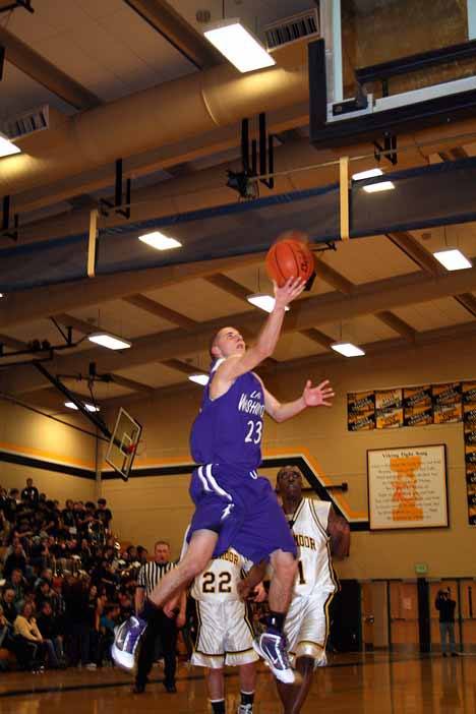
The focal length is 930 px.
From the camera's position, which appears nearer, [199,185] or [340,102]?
[340,102]

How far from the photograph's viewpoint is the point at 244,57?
1153 cm

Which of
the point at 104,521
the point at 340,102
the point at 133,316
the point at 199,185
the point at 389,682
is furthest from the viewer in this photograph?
the point at 104,521

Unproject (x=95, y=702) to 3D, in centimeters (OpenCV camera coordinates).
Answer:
(-161, 389, 1053)

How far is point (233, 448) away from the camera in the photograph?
6098 mm

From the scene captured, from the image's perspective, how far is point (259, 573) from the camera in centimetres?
673

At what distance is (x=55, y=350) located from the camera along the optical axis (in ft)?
80.4

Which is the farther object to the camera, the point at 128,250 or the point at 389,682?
the point at 389,682

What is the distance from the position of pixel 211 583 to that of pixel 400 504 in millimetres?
18042

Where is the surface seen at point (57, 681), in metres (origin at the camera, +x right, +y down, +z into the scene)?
(-2.66, 4.79, 13.76)

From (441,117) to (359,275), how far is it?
570 inches

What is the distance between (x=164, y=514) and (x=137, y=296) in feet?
29.6

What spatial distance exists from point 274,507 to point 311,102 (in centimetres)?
328

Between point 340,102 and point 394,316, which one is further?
point 394,316

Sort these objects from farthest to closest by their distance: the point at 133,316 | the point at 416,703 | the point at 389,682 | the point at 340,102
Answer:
the point at 133,316 > the point at 389,682 > the point at 416,703 > the point at 340,102

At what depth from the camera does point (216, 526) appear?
592 cm

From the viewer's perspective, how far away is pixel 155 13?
1222 cm

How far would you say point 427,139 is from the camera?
11734mm

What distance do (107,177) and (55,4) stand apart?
432 centimetres

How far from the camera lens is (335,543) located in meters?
7.67

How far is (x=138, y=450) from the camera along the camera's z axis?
1145 inches

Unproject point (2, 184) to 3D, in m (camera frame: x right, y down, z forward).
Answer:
(-3.66, -2.68, 14.53)

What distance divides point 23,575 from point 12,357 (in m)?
7.27
